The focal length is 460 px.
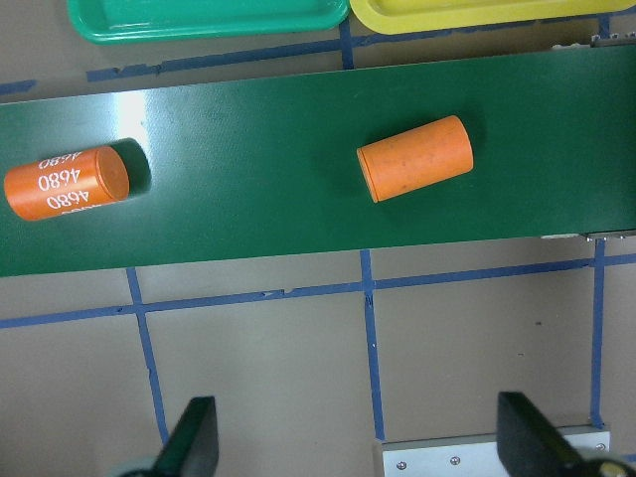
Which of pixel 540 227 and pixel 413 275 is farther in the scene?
pixel 413 275

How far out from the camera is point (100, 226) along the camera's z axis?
0.401 metres

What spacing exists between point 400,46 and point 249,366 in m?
0.362

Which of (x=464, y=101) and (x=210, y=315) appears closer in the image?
(x=464, y=101)

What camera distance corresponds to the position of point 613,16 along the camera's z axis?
417 millimetres

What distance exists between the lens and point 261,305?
0.491 metres

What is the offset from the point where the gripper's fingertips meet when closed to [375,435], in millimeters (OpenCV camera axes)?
(51, 166, 364)

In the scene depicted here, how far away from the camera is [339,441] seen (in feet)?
1.730

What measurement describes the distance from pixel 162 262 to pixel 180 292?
93mm

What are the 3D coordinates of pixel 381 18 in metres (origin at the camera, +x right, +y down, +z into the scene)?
(0.052, -0.189, 0.396)

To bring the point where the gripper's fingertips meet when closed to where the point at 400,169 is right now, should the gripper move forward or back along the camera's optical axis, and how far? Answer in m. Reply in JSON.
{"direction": "forward", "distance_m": 0.195}

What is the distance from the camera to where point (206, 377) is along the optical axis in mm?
512

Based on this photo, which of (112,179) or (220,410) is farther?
(220,410)

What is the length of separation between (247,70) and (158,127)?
0.108 m

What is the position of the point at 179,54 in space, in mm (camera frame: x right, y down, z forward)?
(-132, -174, 435)

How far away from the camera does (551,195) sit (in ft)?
1.265

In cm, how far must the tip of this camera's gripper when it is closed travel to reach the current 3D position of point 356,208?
24.8

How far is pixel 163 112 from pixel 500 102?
0.274 metres

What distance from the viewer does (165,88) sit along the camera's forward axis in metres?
0.376

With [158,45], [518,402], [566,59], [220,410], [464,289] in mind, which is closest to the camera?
[518,402]

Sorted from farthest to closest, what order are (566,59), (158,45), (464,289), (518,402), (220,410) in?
1. (220,410)
2. (464,289)
3. (158,45)
4. (566,59)
5. (518,402)

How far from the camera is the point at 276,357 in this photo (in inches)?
19.86

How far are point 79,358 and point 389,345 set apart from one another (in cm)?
34.2

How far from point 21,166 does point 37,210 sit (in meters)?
0.039

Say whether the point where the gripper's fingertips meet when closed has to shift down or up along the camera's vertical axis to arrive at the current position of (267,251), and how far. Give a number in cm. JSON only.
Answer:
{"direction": "up", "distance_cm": 4.6}

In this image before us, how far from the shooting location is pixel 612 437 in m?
0.517

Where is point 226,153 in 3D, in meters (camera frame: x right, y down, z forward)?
(-0.078, -0.071, 0.385)
